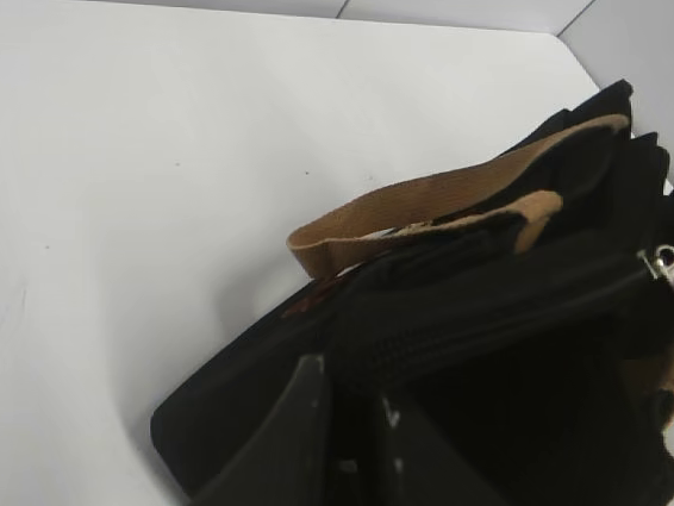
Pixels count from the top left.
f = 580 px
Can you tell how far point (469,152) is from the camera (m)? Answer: 0.507 m
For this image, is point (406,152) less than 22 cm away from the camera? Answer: No
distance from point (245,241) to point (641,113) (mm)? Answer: 563 mm
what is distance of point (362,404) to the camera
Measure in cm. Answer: 9.9 cm
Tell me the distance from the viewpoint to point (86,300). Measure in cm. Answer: 27.5 cm
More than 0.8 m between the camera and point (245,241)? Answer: No
